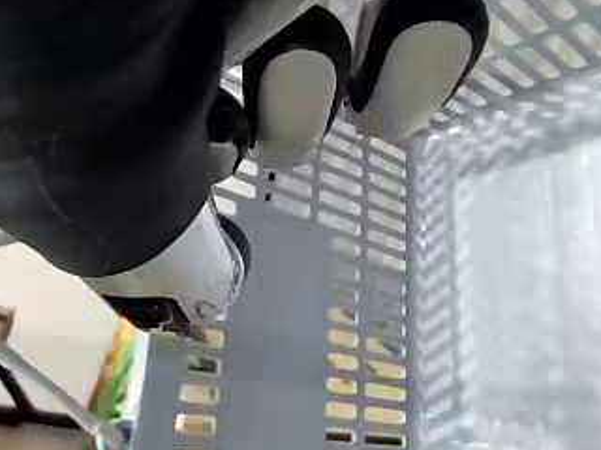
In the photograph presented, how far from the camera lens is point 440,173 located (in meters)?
0.332

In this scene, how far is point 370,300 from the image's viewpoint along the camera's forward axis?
1.007 ft

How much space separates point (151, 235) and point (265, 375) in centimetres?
16.5

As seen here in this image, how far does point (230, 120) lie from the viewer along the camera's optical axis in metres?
0.114

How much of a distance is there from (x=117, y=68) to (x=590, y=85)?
0.891 ft

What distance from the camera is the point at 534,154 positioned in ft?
0.998

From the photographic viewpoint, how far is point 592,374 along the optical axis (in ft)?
0.925

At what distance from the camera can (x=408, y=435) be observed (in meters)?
0.301

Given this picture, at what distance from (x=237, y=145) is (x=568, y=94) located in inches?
8.79

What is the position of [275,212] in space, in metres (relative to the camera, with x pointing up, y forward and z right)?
(0.006, 0.275, -0.013)

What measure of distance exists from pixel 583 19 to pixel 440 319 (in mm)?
150

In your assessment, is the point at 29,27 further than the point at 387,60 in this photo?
No

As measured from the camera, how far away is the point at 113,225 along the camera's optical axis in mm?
79

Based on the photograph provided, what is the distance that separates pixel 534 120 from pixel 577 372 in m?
0.119

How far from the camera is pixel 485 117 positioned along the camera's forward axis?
322 millimetres

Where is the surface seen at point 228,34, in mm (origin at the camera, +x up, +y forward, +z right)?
(25, 73, -9)

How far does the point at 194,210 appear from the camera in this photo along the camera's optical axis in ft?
0.297

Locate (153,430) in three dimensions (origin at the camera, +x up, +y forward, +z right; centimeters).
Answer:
(-7.4, 19.9, -5.3)
